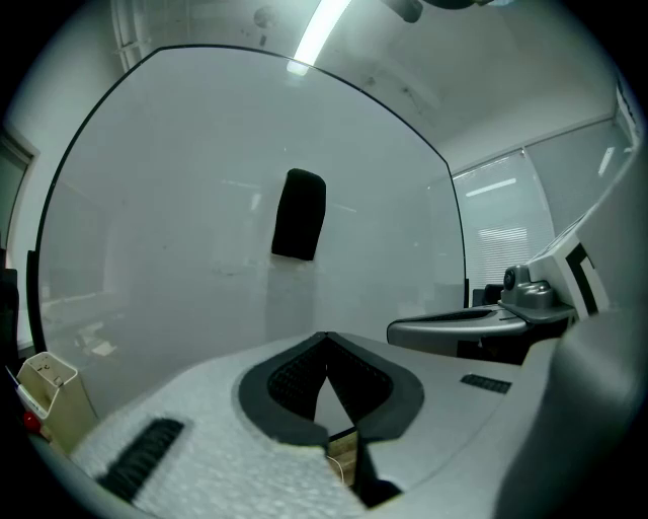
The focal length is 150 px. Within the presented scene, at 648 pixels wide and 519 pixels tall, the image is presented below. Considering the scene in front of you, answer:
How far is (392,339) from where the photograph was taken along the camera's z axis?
0.11 meters

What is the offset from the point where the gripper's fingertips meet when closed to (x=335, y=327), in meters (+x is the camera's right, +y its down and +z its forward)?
(0.008, 0.049, 0.104)

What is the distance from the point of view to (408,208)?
32.3cm

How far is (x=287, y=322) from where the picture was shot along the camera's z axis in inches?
7.25

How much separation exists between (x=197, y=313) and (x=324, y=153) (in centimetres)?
29.3

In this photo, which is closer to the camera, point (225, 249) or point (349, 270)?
point (225, 249)

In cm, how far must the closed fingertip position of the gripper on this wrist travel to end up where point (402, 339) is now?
5.4

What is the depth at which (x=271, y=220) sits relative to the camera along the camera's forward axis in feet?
0.60

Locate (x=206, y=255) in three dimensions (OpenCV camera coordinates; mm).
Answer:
(-134, -3, 147)

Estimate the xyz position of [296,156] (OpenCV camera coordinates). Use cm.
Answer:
(-4.3, -15.5, 20.4)

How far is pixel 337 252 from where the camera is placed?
0.737 ft

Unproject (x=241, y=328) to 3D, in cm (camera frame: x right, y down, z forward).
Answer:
(-9.9, 8.3, 15.9)

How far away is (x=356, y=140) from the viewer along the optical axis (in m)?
0.27

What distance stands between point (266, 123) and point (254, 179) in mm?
110

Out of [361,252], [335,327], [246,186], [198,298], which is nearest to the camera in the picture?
[198,298]

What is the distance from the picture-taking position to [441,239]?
1.309 feet

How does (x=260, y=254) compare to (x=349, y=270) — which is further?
(x=349, y=270)

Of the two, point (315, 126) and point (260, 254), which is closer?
point (260, 254)

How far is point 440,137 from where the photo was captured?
1.44 m

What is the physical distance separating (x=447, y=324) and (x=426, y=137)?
107.92 inches

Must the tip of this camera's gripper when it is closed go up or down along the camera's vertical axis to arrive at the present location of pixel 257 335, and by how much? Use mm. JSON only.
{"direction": "down", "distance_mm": 40}

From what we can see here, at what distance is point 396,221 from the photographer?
0.29 metres

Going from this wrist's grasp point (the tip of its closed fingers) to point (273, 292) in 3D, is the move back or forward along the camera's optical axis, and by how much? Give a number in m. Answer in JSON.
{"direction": "forward", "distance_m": 0.070}

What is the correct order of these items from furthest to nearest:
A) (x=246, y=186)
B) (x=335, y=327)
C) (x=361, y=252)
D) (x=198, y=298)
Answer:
(x=361, y=252) > (x=335, y=327) > (x=246, y=186) > (x=198, y=298)

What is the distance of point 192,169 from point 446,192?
0.72 meters

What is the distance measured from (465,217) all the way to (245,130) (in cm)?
205.6

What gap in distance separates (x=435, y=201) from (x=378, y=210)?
29.9 centimetres
